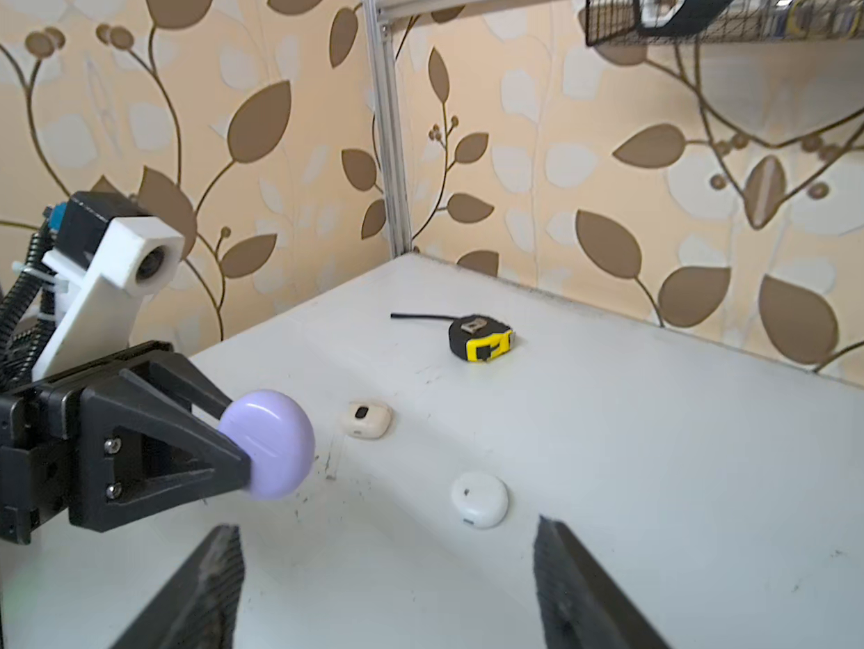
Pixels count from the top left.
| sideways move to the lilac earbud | 5.7 centimeters left |
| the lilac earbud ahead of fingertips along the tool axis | 11.2 centimeters |
